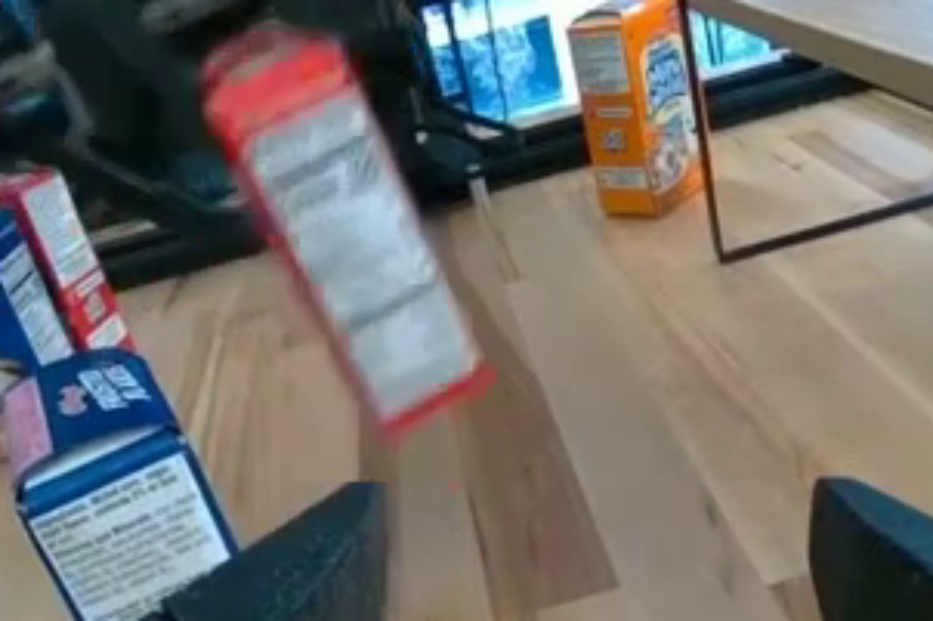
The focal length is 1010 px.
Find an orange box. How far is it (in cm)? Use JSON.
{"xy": [631, 69], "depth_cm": 58.1}
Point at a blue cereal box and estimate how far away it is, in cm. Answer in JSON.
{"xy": [115, 502], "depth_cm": 23.4}
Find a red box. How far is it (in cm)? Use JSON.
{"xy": [26, 193], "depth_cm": 52.9}
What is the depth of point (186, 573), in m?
0.247
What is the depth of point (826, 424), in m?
0.393
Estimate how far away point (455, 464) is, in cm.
42.8
